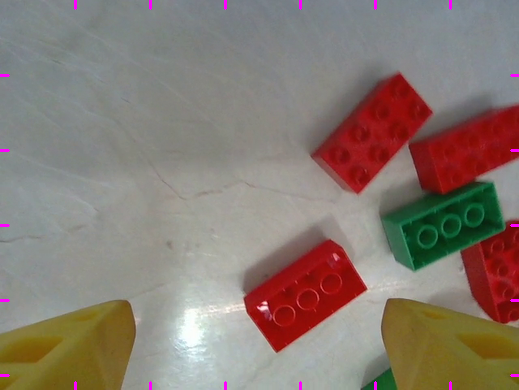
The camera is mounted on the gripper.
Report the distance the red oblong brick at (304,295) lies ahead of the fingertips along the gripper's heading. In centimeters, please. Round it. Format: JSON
{"estimate_cm": 7}
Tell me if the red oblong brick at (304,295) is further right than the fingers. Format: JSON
{"estimate": true}
